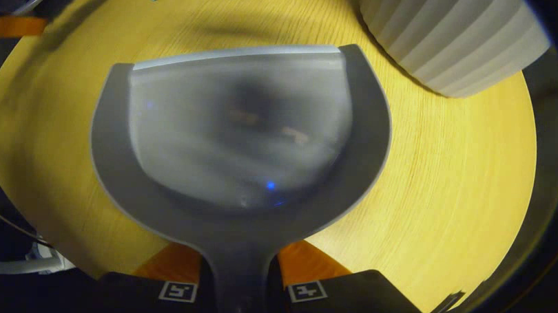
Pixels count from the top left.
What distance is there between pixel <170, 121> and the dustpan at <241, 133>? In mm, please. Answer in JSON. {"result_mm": 51}
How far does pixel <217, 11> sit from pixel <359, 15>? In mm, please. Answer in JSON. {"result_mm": 147}
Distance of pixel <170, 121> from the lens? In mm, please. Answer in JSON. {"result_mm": 135}
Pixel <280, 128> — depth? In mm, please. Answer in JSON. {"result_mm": 142}
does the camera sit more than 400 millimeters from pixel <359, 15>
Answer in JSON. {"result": false}
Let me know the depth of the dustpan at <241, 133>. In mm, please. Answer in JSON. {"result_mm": 140}
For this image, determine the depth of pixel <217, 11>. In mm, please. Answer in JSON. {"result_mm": 161}
